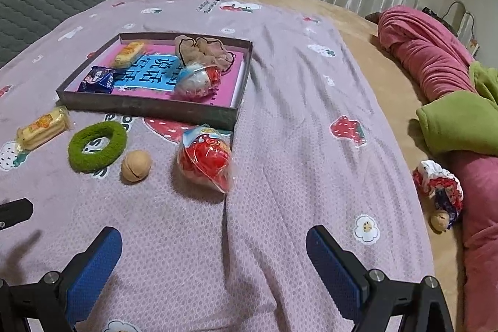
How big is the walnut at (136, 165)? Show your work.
Actual size ≈ 3.3 cm
Edges: (136, 150), (136, 183)
Size in the image = 183 − 150 = 33 px
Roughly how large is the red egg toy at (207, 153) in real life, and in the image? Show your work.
Actual size ≈ 5.3 cm
Edges: (200, 184), (214, 129)
Size in the image = √((214 − 200)² + (184 − 129)²) = 57 px
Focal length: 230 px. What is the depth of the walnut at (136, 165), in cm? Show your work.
Distance from the camera = focal length × actual size / size in the image = 230 × 3.3 / 33 = 23.0 cm
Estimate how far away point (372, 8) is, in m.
1.677
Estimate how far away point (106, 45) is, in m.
0.399
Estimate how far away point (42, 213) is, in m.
0.192
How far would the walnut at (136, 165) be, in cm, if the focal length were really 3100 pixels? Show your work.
Distance from the camera = focal length × actual size / size in the image = 3100 × 3.3 / 33 = 310.0 cm
